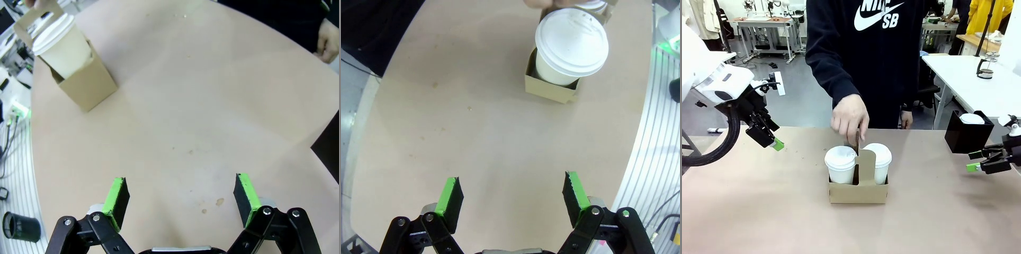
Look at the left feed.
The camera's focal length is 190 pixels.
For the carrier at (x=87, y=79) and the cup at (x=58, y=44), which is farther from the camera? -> The carrier
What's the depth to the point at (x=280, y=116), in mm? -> Approximately 251mm
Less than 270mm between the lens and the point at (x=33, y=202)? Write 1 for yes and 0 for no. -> 0
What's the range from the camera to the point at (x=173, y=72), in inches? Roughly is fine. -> Approximately 14in
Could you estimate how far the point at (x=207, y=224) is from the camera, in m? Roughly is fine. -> Approximately 0.22m
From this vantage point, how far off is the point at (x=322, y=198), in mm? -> Approximately 181mm
